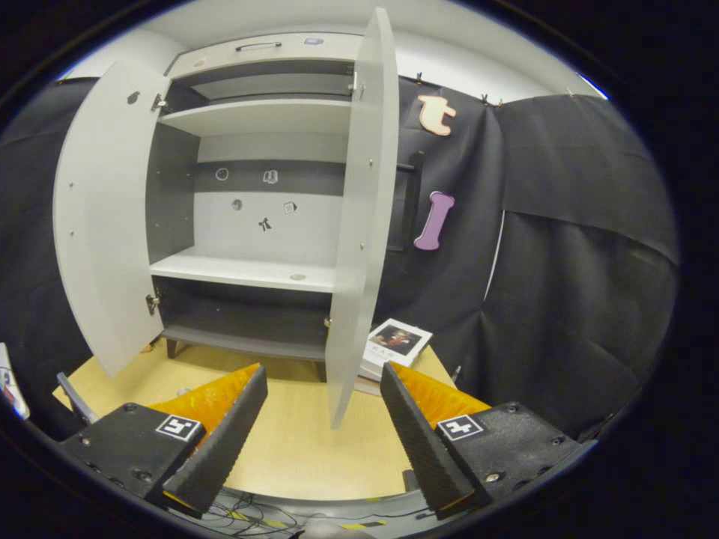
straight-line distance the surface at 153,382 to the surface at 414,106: 155 cm
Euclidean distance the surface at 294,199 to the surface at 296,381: 60 cm
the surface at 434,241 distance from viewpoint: 101 cm
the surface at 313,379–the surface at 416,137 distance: 111 cm
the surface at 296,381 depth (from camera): 61 cm
